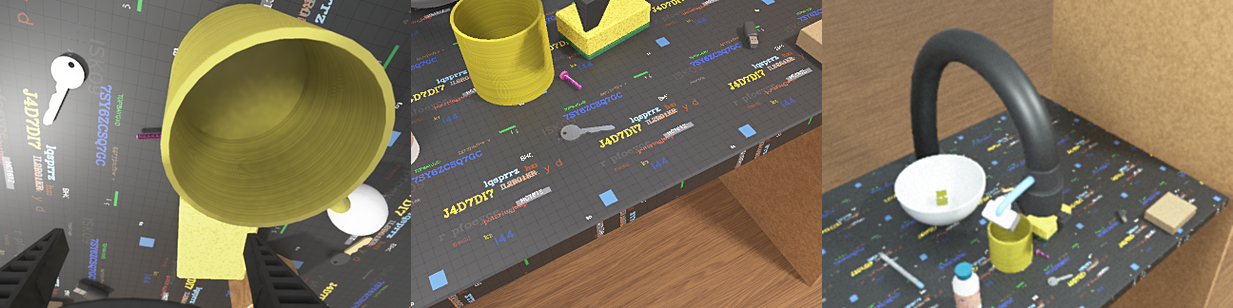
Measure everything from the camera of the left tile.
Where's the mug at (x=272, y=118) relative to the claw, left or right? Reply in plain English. To grasp the mug at (x=272, y=118), the jaws have to slide right.
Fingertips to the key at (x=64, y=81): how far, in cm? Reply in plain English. The distance separating the key at (x=64, y=81) from the fingertips is 11.7 centimetres.
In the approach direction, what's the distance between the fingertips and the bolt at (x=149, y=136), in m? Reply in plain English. The along-axis distance from the fingertips to the bolt at (x=149, y=136) works out to 0.085 metres.
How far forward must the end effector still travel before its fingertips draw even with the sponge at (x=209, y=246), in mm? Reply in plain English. Along the gripper's pointing direction, the sponge at (x=209, y=246) lies ahead of the fingertips by 61 millimetres.
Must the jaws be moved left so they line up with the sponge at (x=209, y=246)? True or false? False
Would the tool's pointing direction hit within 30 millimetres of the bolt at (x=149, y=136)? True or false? True
